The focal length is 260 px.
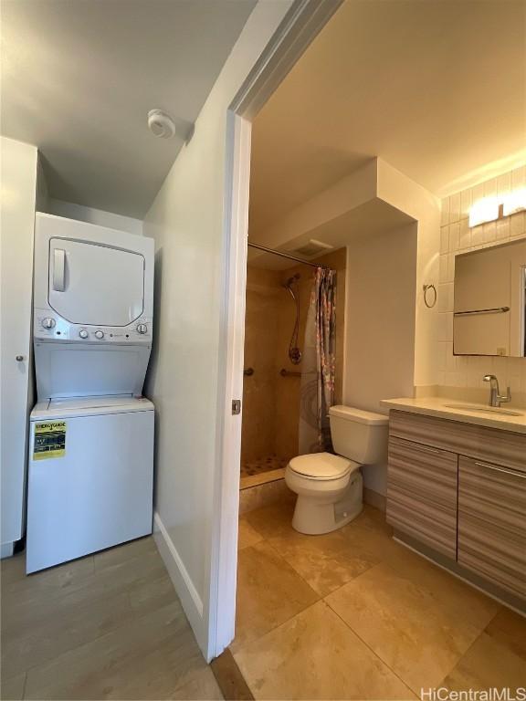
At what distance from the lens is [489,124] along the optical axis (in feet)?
4.42

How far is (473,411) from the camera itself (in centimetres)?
154

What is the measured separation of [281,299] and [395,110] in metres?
1.85

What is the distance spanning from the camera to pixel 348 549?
1.57 meters

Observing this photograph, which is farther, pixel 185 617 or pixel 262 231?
pixel 262 231

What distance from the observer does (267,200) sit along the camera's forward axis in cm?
205

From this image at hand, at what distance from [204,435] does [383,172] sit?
1830 millimetres

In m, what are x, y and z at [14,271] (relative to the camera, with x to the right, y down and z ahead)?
(-1.37, -0.43, 1.44)

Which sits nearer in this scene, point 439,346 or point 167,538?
point 167,538

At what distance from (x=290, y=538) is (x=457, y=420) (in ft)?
3.94

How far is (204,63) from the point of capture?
1040 mm

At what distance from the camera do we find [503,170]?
1.67m

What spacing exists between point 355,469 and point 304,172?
206 centimetres

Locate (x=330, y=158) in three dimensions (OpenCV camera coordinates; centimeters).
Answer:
(41, -117, 160)

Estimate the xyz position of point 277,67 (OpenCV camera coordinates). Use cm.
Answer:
(4, -86, 79)

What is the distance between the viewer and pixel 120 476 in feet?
5.15

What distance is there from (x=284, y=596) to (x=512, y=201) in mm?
2565

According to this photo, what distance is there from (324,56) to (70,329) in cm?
178

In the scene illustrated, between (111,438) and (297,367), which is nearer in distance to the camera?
(111,438)

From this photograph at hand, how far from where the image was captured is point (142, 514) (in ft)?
5.37

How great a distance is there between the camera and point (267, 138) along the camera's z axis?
1.46 metres

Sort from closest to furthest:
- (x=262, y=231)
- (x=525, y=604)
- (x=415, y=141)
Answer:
(x=525, y=604), (x=415, y=141), (x=262, y=231)

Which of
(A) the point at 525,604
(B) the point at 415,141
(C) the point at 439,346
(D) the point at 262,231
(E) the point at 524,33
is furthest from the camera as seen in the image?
(D) the point at 262,231
